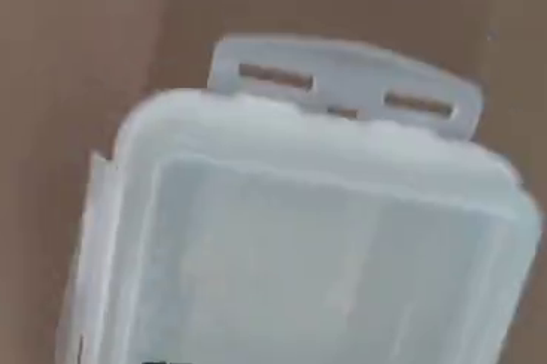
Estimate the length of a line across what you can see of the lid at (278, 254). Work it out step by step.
Actual size ≈ 16.5 cm
Opposite edges: (87, 219), (518, 299)
Size in the image = sqrt((518 - 87)^2 + (299 - 219)^2) = 438 px
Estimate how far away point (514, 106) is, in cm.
31.4
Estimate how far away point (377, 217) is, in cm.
30.5
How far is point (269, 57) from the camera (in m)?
0.201
